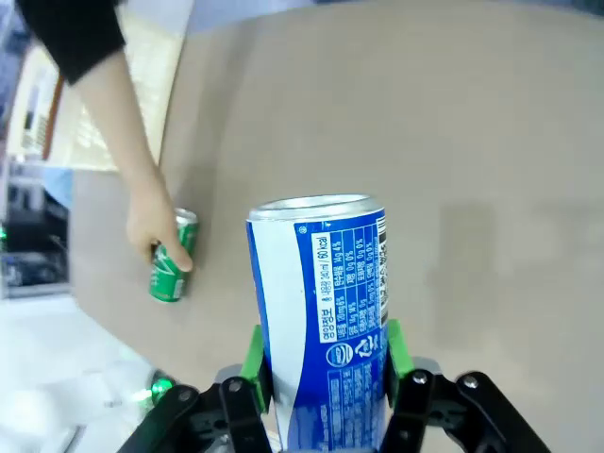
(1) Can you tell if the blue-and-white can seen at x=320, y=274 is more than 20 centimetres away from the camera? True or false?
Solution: false
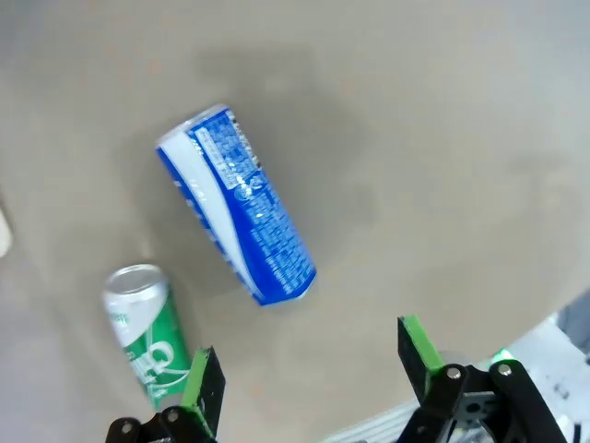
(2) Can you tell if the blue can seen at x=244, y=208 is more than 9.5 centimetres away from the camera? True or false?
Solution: true
